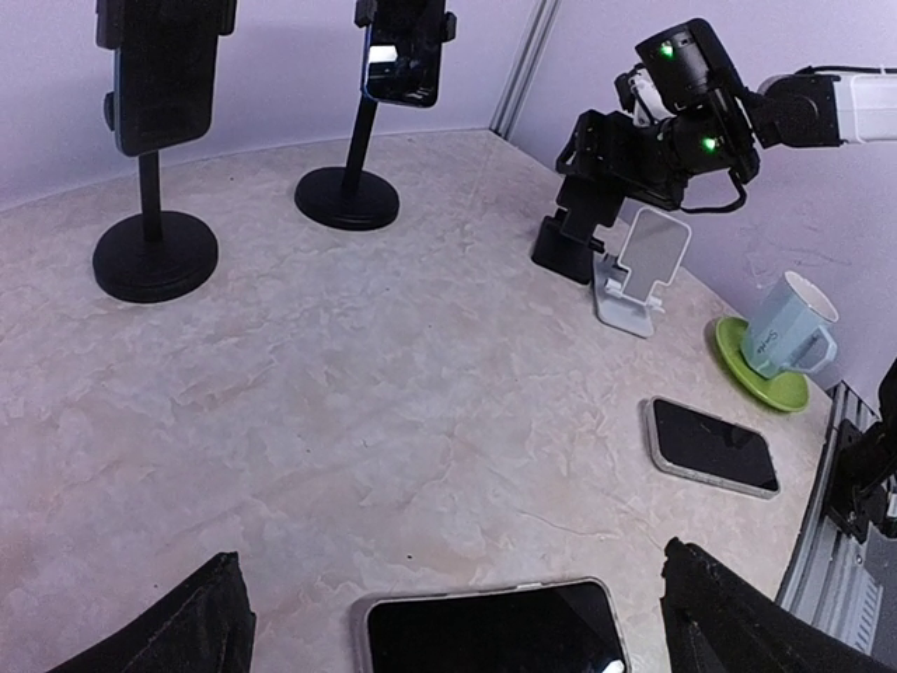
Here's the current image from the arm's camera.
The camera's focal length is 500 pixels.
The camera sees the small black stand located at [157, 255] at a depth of 35 centimeters.
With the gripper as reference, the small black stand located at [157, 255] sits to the left.
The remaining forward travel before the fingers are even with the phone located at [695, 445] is 24 centimeters.
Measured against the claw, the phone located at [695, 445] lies right.
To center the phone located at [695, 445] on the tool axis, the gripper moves 21 centimeters right and 16 centimeters down.
